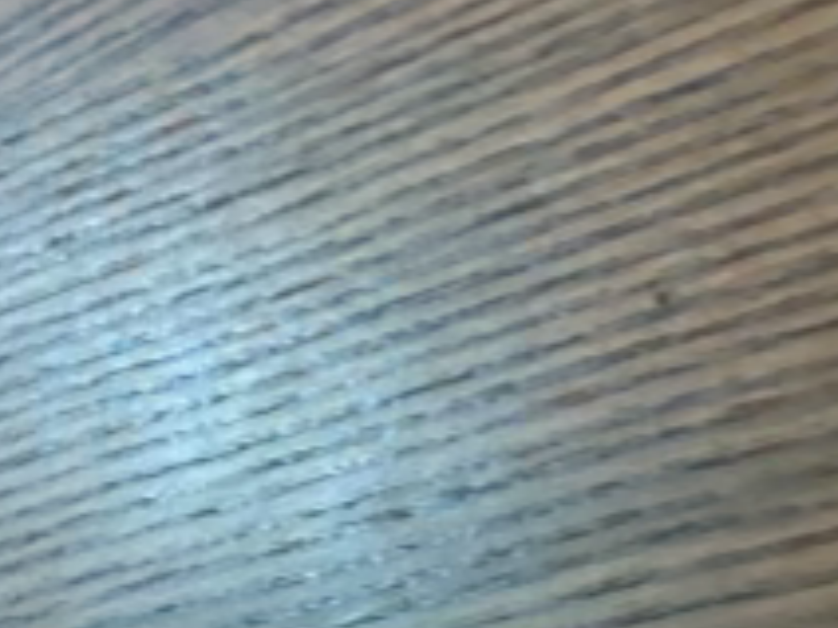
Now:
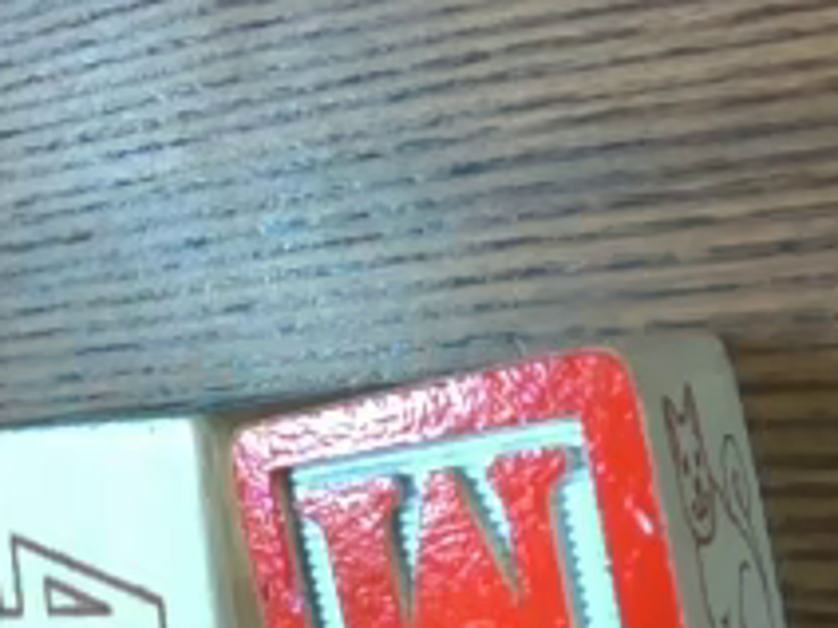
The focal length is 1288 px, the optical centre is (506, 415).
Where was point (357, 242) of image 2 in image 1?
out of view
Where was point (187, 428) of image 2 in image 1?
out of view
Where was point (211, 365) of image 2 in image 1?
out of view
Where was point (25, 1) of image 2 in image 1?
out of view
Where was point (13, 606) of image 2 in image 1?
out of view
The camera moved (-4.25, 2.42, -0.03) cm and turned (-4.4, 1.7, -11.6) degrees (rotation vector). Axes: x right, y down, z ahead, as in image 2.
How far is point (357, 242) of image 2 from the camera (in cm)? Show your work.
Same point in image 1: out of view, so can't triangulate
Depth by eye: about 11.8 cm
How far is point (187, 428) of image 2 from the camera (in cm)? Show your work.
Same point in image 1: out of view, so can't triangulate
Depth by eye: about 9.1 cm
